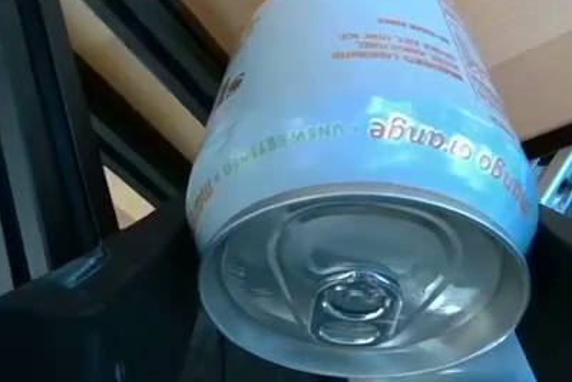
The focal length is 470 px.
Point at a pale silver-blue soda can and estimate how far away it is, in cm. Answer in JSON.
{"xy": [364, 138], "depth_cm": 7.1}
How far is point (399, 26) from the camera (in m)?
0.09
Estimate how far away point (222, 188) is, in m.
0.08
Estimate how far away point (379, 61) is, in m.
0.08
